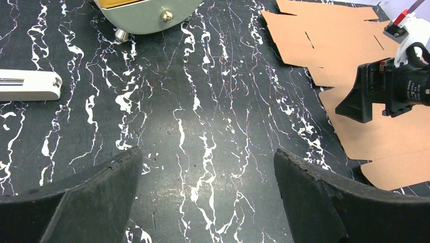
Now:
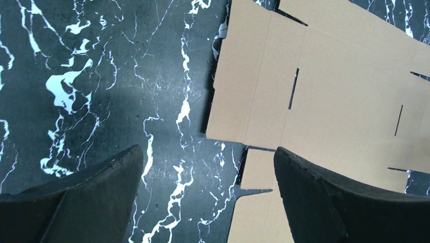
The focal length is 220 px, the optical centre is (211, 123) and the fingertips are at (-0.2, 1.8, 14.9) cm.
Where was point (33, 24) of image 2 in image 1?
[107, 74]
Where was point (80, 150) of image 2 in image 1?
[138, 133]
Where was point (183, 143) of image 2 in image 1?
[201, 121]
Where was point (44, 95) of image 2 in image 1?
[115, 106]
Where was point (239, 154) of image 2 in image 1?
[243, 124]
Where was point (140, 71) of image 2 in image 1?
[164, 86]
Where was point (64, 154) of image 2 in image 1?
[128, 137]
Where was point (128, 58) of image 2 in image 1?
[157, 81]
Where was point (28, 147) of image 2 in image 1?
[108, 134]
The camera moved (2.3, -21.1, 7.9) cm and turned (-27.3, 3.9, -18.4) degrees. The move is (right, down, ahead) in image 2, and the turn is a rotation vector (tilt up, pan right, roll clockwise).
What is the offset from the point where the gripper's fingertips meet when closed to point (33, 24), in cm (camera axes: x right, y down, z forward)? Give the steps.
In image 1: (107, 74)
Lens distortion: small
Corrected for the turn = (107, 74) rotated by (27.3, -3.9, 18.4) degrees = (100, -115)
Shift in y = -115 − 24 = -139 px
Pixels from centre = -115 − 123 = -238 px
Depth = (focal length × move down − pixels from centre × move ahead) / shift = (220 × (-21.1) − (-238) × 7.9) / (-139) = (-4642 − (-1880.2)) / (-139) = -2761.8 / (-139) = 19.9 cm
Right of the camera ≈ -16.4 cm
Down from the camera ≈ -9.2 cm
Offset = (right, down, depth) − fingertips = (-16.4, -9.2, 19.9) − (-0.2, 1.8, 14.9) = (-16.2, -11.0, 5.0) cm
Would closing now pinch that exact spot? no
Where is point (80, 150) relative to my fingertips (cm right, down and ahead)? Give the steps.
In image 1: (138, 133)
Lens distortion: small
Corrected for the turn = (138, 133) rotated by (27.3, -3.9, 18.4) degrees = (130, -9)
Shift in y = -9 − 150 = -159 px
Pixels from centre = -9 − 123 = -132 px
Depth = (focal length × move down − pixels from centre × move ahead) / shift = (220 × (-21.1) − (-132) × 7.9) / (-159) = (-4642 − (-1042.8)) / (-159) = -3599.2 / (-159) = 22.6 cm
Right of the camera = (x − centre x) × depth / focal length = (80 − 211) × 22.6 / 220 = -13.5 cm
Down from the camera = (y − centre y) × depth / focal length = (150 − 123) × 22.6 / 220 = 2.8 cm
Offset = (right, down, depth) − fingertips = (-13.5, 2.8, 22.6) − (-0.2, 1.8, 14.9) = (-13.3, 1.0, 7.7) cm
Would closing now pinch that exact spot? no
